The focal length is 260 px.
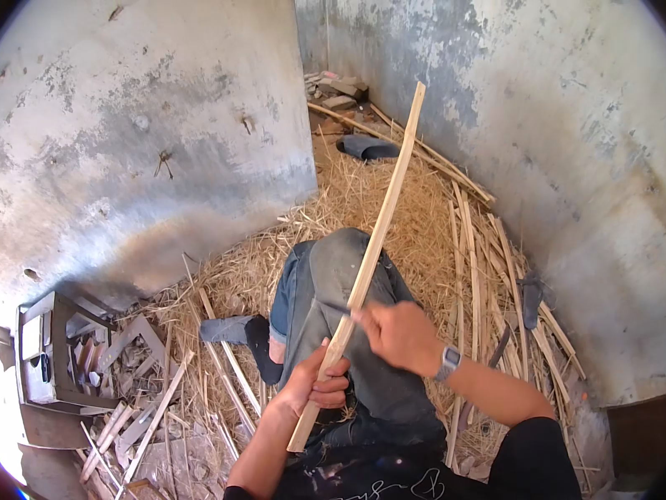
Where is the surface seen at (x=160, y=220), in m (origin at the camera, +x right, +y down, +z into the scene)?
(-0.568, -0.098, 0.706)

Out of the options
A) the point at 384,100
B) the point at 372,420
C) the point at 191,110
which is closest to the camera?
the point at 372,420

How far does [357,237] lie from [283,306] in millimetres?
267

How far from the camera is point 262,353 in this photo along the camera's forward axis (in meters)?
0.76

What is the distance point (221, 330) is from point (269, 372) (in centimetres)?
24.2

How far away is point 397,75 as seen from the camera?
3.743 ft

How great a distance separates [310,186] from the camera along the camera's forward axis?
926 mm

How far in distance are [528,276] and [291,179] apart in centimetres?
98.3

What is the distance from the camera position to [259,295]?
91.2 centimetres

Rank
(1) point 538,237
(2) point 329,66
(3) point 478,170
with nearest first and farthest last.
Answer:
(1) point 538,237 < (3) point 478,170 < (2) point 329,66

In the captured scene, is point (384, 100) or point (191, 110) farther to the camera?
point (384, 100)

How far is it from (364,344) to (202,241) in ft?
2.54

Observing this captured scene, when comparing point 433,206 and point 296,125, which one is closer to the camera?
point 296,125

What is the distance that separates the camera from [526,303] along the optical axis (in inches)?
30.36

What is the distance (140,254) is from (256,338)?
1.740 feet

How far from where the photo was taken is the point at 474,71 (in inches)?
28.57

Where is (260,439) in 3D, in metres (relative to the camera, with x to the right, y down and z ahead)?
(-0.115, 0.298, 0.313)

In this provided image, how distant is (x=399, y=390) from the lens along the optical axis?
37.5 cm

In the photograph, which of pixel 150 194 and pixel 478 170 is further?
pixel 478 170

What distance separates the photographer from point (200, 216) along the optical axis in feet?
2.62

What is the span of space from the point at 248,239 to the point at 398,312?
0.77 meters

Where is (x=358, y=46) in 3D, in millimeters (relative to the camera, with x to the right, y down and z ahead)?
(164, -1340, 1293)

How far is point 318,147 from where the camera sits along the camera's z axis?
51.61 inches
